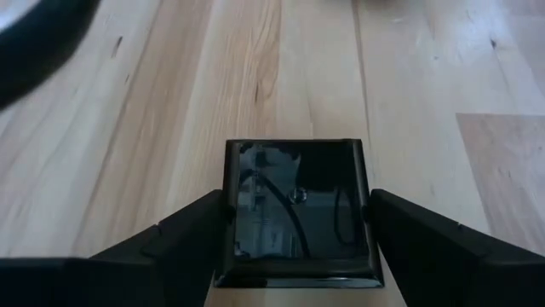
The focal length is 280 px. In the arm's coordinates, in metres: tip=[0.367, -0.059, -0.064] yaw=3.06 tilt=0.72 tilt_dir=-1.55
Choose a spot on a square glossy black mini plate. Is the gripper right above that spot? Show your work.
Square glossy black mini plate: at (297, 212)
Spot straight below the gripper: (299, 204)
Error right in the picture ≈ -0.002 m
Error up in the picture ≈ -0.006 m
Picture right, in the arm's axes = (cos(yaw), sin(yaw)) = (cos(3.06), sin(3.06)) = (-0.997, 0.082)
Picture up, in the arm's axes = (-sin(yaw), cos(yaw)) = (-0.082, -0.997)
Move = error right × picture right + error up × picture up = -0.002 × (-0.997, 0.082) + (-0.006) × (-0.082, -0.997) = (0.002, 0.006) m
New position = tip + move = (0.367, -0.059) + (0.002, 0.006) = (0.369, -0.053) m
Distance to move = √(0.002² + 0.006²) = 0.006 m
Lined up (within 0.02 m)? 0.006 < 0.02, so yes
